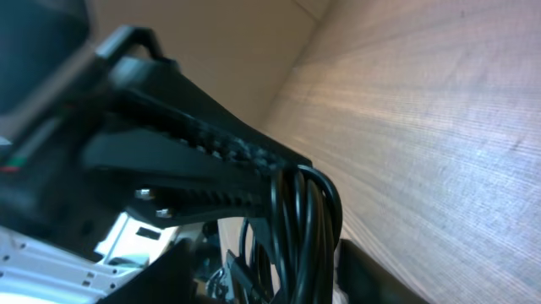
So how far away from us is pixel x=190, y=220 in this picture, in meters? I'd estimate 0.126m.
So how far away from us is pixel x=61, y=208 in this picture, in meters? I'd estimate 0.092m.
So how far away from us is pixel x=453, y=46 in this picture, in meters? I'd estimate 0.318m.
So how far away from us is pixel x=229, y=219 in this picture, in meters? I'd estimate 0.723m.
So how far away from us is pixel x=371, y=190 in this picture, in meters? I'd estimate 0.326m.
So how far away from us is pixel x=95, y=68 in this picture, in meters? I'd estimate 0.109m.
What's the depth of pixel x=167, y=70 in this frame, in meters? I'd say 0.110m.
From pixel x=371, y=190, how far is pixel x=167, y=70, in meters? Roughly 0.282m in a straight line.
